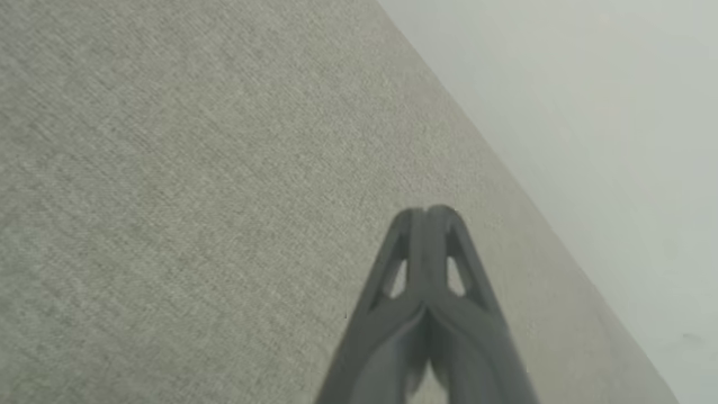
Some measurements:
(1) How distant is the surface at (42, 187) from the surface at (419, 172)? Round it. Write numbers in words.
Solution: Twenty centimetres.
(2) How much distance separates the camera from the surface at (70, 312)? Round it. Write numbers in words.
Solution: Seventeen centimetres.
(3) What distance is there between the surface at (688, 285) and the surface at (297, 400)? Round it. Write numbers in words.
Solution: Seventy-seven centimetres.
(4) How much distance separates the camera from the surface at (144, 169)? Round it. Write numbers in words.
Solution: Twenty centimetres.
(5) Can you tell me which is farther away, the surface at (419, 172) or the surface at (297, 400)?
Solution: The surface at (419, 172).
